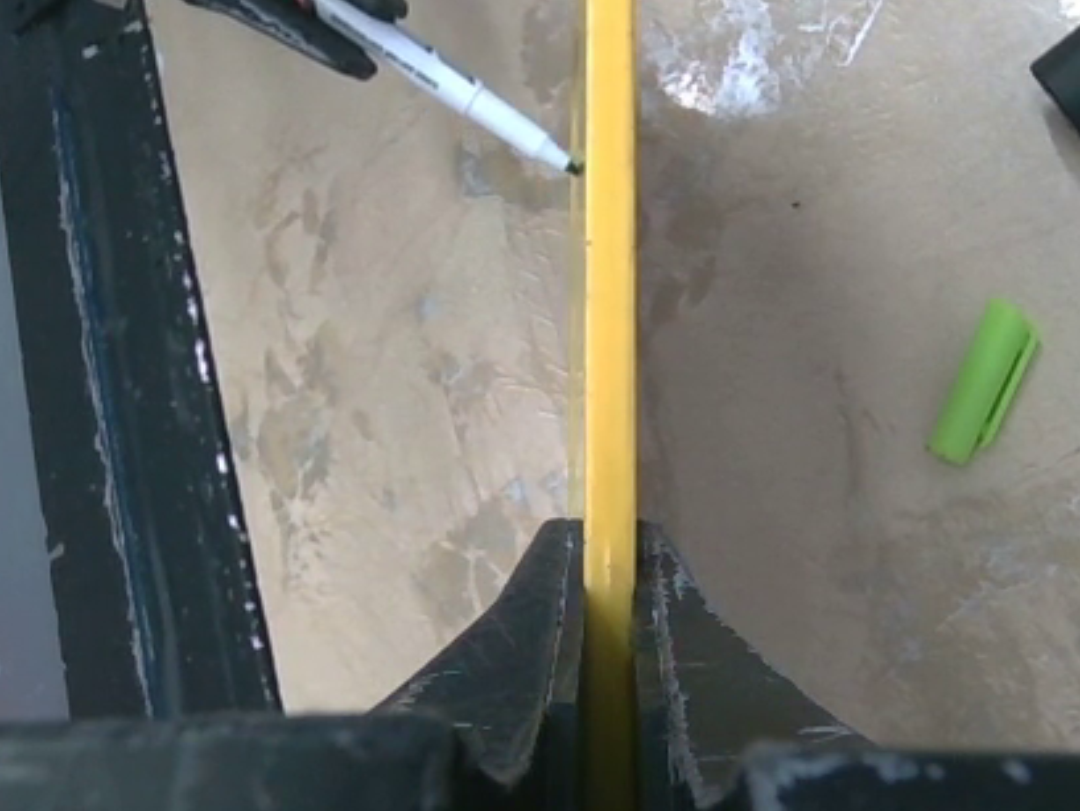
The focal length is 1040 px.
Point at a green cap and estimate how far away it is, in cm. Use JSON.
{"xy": [986, 379], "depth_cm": 25.9}
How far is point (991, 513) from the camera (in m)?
0.26
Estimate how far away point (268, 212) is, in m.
0.41
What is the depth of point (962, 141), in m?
0.28
